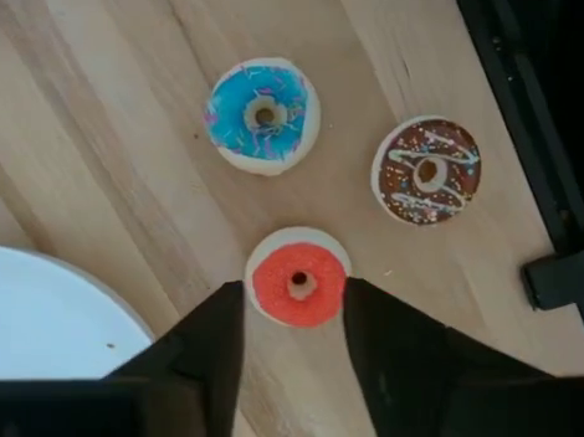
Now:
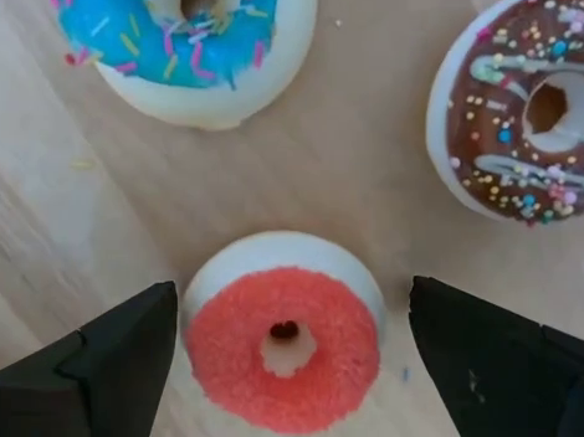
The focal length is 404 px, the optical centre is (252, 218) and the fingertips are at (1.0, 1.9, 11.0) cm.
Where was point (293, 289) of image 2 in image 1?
[305, 254]
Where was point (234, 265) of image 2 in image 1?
[276, 242]
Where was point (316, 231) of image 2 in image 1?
[316, 226]
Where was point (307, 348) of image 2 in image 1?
[311, 285]
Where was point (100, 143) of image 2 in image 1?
[207, 179]
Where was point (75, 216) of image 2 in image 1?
[189, 215]
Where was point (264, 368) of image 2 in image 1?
[289, 295]
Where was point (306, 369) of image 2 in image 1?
[310, 296]
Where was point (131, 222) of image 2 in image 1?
[219, 219]
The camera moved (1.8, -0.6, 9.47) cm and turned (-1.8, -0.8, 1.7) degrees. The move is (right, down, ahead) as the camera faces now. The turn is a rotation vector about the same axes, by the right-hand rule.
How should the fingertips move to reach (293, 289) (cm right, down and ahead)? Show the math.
Match in image 1: (305, 254)
Lens distortion: small
With the camera's turn undone = (305, 254) rotated by (1.8, 0.8, -1.7) degrees = (311, 240)
Shift in y = 240 - 289 = -49 px
Pixels from centre = 240 - 218 = 22 px
Depth = (focal length * move down - pixels from centre * move ahead) / shift = (404 * (-0.6) - 22 * 9.47) / (-49) = (-242.4 - 208.34) / (-49) = -450.74 / (-49) = 9.2 cm
Right of the camera = (x - centre x) * depth / focal length = (293 - 252) * 9.2 / 404 = 0.9 cm
Down from the camera = (y - centre y) * depth / focal length = (289 - 218) * 9.2 / 404 = 1.6 cm
Offset = (right, down, depth) - fingertips = (0.9, 1.6, 9.2) - (1.0, 1.9, 11.0) = (-0.1, -0.3, -1.8) cm
Between the fingers? yes
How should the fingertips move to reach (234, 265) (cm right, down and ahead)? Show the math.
Match in image 1: (276, 242)
Lens distortion: small
With the camera's turn undone = (276, 242) rotated by (1.8, 0.8, -1.7) degrees = (282, 228)
Shift in x = 282 - 234 = 48 px
Pixels from centre = 282 - 252 = 30 px
Depth = (focal length * move right - pixels from centre * move ahead) / shift = (404 * 1.8 - 30 * 9.47) / 48 = (727.2 - 284.1) / 48 = 443.1 / 48 = 9.2 cm
Right of the camera = (x - centre x) * depth / focal length = (234 - 252) * 9.2 / 404 = -0.4 cm
Down from the camera = (y - centre y) * depth / focal length = (265 - 218) * 9.2 / 404 = 1.1 cm
Offset = (right, down, depth) - fingertips = (-0.4, 1.1, 9.2) - (1.0, 1.9, 11.0) = (-1.4, -0.8, -1.8) cm
Between the fingers? maybe
